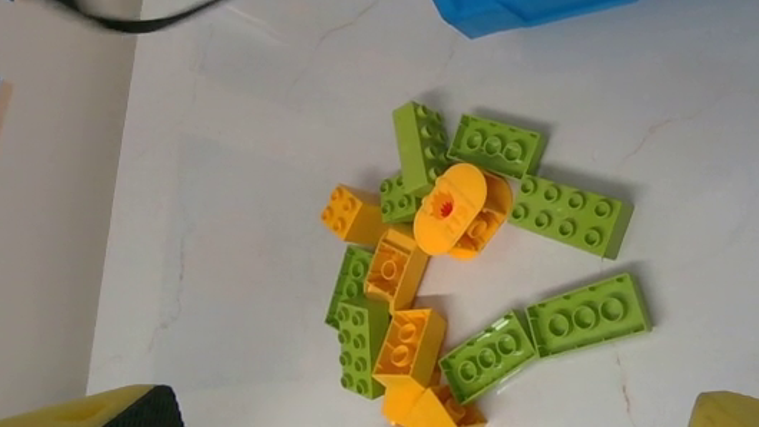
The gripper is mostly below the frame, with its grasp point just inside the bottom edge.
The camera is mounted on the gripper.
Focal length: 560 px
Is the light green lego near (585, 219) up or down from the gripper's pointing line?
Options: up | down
down

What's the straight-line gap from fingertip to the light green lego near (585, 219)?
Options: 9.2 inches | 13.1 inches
9.2 inches

